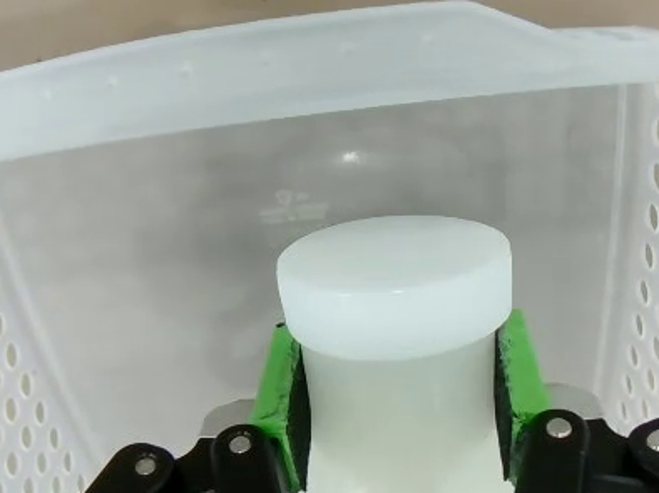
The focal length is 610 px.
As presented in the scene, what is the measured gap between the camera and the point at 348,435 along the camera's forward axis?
0.435 feet

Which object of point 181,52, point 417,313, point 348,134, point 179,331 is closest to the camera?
point 181,52

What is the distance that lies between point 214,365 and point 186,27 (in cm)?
10.3

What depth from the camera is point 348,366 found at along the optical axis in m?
0.128

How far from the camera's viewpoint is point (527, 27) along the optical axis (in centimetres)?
6.8

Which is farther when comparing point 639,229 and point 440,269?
point 639,229

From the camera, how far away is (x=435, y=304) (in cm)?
12.3

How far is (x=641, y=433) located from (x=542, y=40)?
0.230 ft

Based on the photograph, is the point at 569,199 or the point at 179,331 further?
the point at 179,331

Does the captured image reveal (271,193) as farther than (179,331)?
No

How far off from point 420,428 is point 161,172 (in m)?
0.093

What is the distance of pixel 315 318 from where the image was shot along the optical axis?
13.0cm

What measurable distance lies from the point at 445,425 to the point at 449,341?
0.067 ft

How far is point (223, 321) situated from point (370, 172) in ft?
0.210

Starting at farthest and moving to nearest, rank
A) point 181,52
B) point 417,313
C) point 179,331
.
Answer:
point 179,331
point 417,313
point 181,52

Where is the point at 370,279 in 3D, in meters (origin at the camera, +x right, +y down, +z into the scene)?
(0.009, 0.007, 0.127)

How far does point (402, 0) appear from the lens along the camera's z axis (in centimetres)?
13.9

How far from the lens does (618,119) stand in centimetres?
15.0

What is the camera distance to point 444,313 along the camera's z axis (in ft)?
0.405

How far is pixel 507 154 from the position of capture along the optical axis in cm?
15.6

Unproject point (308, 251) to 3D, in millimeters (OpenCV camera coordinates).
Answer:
(-5, 1, 143)

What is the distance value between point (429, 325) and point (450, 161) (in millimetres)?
53

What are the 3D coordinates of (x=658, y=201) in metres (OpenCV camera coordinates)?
(0.089, -0.012, 0.148)
